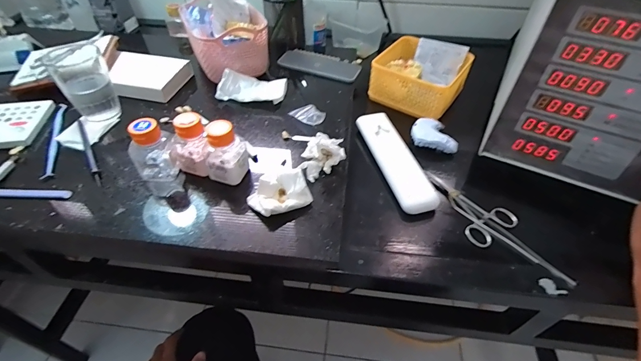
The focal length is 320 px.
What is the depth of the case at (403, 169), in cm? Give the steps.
Opposite edges: (364, 115), (427, 212)
Actual span: about 15.8 cm
Span in the image = sqrt((427 - 364)^2 + (212 - 115)^2) = 116 px
Depth = focal length * actual span / span in the image = 320 * 15.8 / 116 = 43.6 cm
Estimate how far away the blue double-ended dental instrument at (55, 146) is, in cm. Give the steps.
Opposite edges: (64, 103), (46, 178)
Actual span: about 10.6 cm
Span in the image = sqrt((64 - 46)^2 + (178 - 103)^2) = 77 px
Depth = focal length * actual span / span in the image = 320 * 10.6 / 77 = 44.1 cm
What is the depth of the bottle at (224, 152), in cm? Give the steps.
Opposite edges: (226, 120), (228, 185)
Actual span: about 7.6 cm
Span in the image = sqrt((228 - 226)^2 + (185 - 120)^2) = 65 px
Depth = focal length * actual span / span in the image = 320 * 7.6 / 65 = 37.4 cm
